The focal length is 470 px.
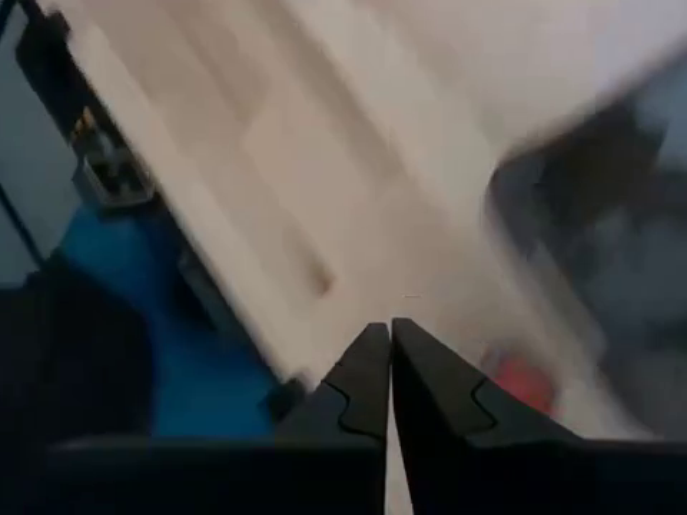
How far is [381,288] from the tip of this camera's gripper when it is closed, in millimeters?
202

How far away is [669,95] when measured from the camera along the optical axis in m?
0.216

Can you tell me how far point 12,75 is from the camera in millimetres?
1916

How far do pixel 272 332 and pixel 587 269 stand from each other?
22.7cm

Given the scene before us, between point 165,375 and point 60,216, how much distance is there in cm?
160.0

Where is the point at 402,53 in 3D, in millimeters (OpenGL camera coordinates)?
(35, 119, -271)

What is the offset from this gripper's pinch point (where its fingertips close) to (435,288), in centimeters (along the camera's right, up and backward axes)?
(4.7, 0.0, -18.3)

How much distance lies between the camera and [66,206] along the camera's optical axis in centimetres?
192.1

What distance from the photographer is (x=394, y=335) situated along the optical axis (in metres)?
0.095

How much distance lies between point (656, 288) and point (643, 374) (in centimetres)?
4.8

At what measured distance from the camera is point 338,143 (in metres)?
0.303

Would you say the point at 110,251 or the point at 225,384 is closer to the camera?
the point at 225,384

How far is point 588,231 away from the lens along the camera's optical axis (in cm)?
24.4

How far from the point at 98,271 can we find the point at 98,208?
17.78 inches

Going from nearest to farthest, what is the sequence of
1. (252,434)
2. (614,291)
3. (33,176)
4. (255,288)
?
(614,291), (255,288), (252,434), (33,176)

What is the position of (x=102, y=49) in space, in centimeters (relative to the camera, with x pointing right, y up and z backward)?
(-20.3, 17.5, -38.9)

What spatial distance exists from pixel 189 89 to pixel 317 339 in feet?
0.699

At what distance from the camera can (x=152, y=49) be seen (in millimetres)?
363

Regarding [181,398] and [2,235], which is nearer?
[181,398]

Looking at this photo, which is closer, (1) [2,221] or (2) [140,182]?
(2) [140,182]

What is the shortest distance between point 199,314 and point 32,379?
0.262 m

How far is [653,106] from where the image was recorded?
22.0 centimetres

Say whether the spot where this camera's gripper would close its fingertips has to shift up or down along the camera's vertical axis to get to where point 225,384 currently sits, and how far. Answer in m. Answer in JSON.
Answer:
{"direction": "down", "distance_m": 0.173}

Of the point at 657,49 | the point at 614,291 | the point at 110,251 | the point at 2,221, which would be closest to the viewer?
the point at 657,49

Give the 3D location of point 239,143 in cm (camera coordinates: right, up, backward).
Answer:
(-7.6, 8.3, -34.2)

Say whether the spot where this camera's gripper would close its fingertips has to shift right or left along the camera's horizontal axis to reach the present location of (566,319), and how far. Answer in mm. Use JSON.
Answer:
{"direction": "right", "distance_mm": 114}

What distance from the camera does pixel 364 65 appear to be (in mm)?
284
